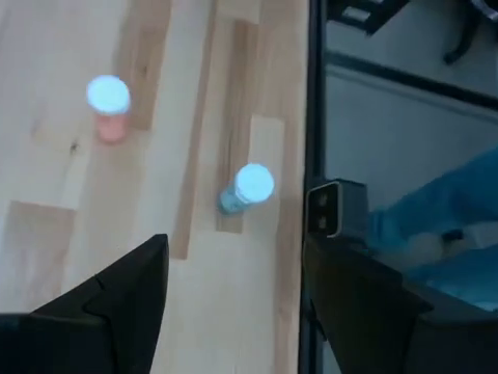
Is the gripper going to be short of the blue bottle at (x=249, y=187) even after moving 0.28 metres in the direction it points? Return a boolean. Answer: false
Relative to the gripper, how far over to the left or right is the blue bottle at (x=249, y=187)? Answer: right 19 millimetres
